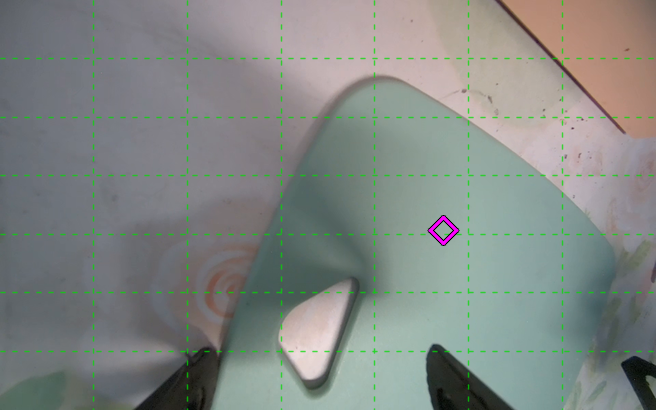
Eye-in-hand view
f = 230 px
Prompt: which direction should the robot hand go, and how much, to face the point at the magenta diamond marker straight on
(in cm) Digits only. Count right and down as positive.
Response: (6.7, -2.1)

